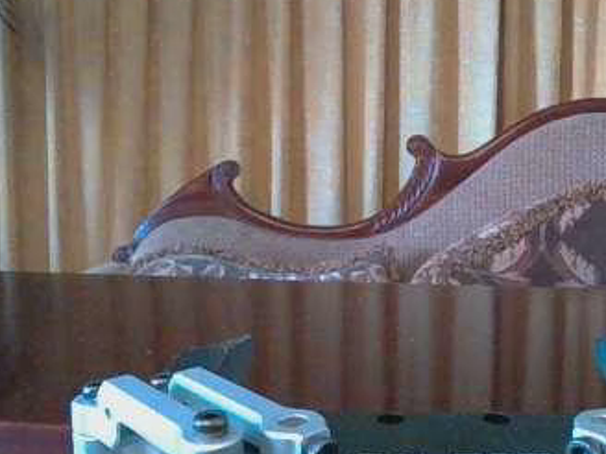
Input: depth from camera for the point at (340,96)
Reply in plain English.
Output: Along the camera's viewing axis, the point at (340,96) is 2.56 m out.
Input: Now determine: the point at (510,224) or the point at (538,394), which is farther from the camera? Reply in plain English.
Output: Between the point at (510,224) and the point at (538,394), the object deeper in the scene is the point at (510,224).
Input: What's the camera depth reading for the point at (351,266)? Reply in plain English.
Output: The z-distance from the camera to the point at (351,266) is 1.89 m.
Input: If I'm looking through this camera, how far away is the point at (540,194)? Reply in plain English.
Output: The range from the camera to the point at (540,194) is 1.88 m.
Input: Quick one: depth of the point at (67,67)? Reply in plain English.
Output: The point at (67,67) lies at roughly 2.77 m from the camera.
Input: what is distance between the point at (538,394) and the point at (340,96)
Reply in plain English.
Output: From the point at (538,394) to the point at (340,96) it is 2.12 m.
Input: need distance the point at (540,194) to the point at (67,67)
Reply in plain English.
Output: The segment joining the point at (540,194) and the point at (67,67) has a length of 1.82 m.
